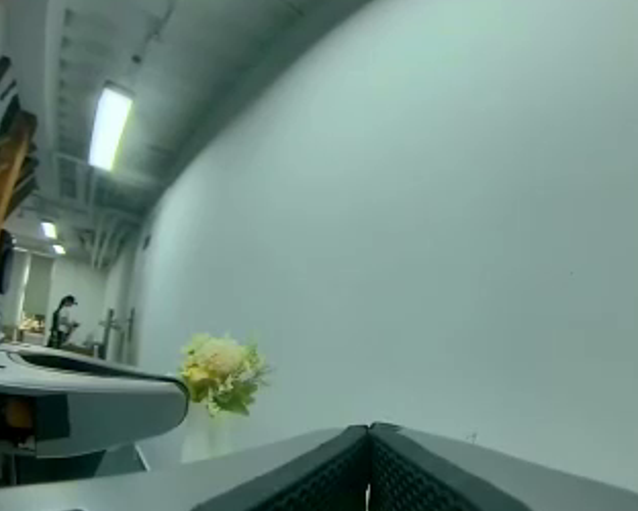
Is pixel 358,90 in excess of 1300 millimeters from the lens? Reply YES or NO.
NO.

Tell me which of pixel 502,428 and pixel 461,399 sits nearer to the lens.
pixel 502,428

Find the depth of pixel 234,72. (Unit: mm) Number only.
1821

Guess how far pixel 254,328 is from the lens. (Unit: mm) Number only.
880

